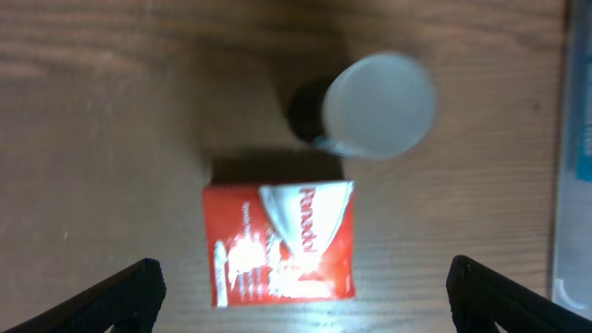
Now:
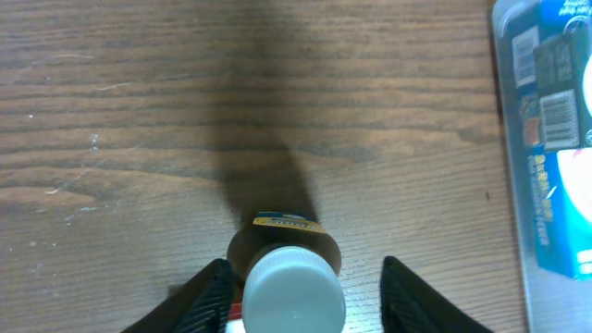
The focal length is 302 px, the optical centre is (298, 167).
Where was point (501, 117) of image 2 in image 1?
[567, 24]
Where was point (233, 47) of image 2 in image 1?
out of view
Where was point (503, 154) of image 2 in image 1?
[561, 64]
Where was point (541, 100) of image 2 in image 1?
out of view
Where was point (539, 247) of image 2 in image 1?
[582, 158]
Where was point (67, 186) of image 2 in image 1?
[121, 52]
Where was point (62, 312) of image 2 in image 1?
[116, 172]
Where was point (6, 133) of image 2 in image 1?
out of view
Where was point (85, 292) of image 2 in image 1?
[137, 157]
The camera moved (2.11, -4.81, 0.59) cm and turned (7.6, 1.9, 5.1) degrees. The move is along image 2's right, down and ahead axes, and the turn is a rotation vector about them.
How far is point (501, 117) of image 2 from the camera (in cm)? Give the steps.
Same point in image 1: (567, 24)
Lens distortion: small
Without the rotation = (567, 24) rotated by (-7.6, -1.9, -5.1) degrees = (525, 53)
Parallax in y = 53 - 117 = -64 px
Pixels from centre = 53 - 167 = -114 px
Depth = (focal length × move down - pixels from centre × move ahead) / parallax = (302 × (-4.81) - (-114) × 0.59) / (-64) = (-1452.62 - (-67.26)) / (-64) = -1385.36 / (-64) = 21.6 cm
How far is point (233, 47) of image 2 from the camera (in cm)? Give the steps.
Same point in image 1: out of view, so can't triangulate
Estimated depth ≈ 19.5 cm
